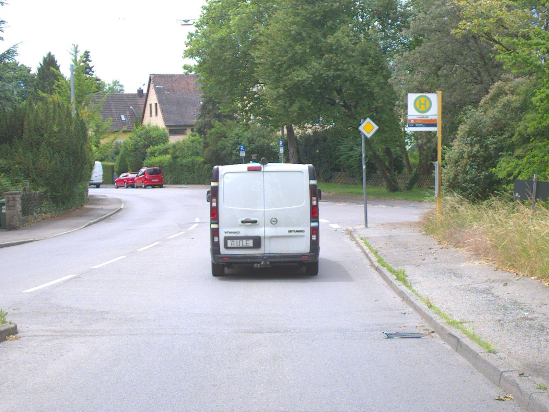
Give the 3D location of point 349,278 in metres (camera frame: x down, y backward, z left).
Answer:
(1.18, -19.17, -1.23)

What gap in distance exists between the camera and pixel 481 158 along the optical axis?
28.9 m

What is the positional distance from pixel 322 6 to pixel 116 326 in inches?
1778

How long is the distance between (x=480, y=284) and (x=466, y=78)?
16.5 metres

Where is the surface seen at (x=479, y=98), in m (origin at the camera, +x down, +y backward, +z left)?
(-3.02, -33.31, -5.81)

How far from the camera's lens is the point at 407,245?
25100 millimetres

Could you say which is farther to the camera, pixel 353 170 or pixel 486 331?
pixel 353 170

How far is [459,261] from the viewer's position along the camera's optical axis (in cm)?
2054

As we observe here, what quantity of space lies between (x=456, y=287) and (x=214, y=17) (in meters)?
59.9

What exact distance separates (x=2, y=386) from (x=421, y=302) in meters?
6.83

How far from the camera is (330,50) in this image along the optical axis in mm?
58642

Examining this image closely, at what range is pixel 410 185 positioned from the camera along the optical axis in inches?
2436

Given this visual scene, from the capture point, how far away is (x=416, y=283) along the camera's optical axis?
54.8 ft

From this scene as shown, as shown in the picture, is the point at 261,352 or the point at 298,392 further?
the point at 261,352

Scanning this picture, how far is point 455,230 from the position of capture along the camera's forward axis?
2616cm

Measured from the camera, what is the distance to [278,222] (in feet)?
62.2

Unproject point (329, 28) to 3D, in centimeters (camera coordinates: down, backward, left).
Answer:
(-857, -5702, -268)

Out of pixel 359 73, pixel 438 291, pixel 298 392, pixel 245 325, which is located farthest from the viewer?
pixel 359 73

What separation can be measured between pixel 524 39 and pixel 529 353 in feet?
53.8

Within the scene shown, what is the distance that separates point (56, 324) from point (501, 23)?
14450 millimetres

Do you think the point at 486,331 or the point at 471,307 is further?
the point at 471,307

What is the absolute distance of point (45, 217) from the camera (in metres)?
43.0

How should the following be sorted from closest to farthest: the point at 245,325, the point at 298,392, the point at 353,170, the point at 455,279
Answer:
the point at 298,392 → the point at 245,325 → the point at 455,279 → the point at 353,170
